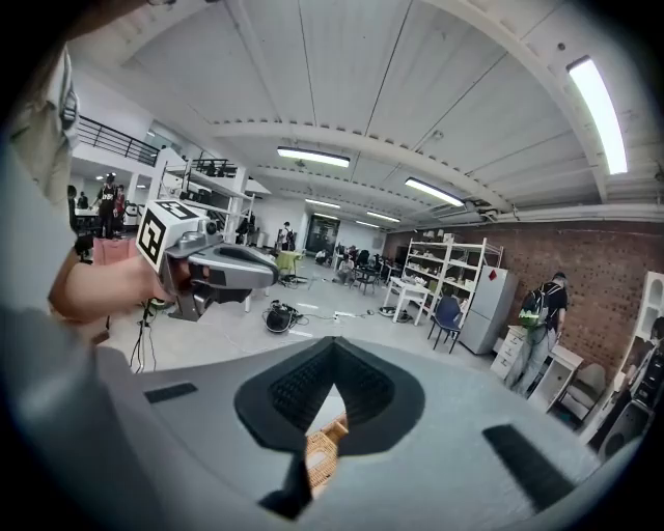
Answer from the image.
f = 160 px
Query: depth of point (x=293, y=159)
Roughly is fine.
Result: About 3.1 metres.
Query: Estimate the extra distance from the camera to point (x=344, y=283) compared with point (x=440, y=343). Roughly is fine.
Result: About 2.8 metres.
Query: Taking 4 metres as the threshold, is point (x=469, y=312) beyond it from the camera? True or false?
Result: False.
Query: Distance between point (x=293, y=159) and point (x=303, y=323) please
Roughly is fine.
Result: About 3.4 metres.
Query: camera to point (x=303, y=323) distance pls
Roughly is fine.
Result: About 2.3 metres.
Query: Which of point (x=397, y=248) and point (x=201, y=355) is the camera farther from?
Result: Point (x=397, y=248).
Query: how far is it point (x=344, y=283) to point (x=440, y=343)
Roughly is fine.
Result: About 3.3 metres.
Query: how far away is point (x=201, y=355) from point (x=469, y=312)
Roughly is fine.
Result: About 4.0 metres.
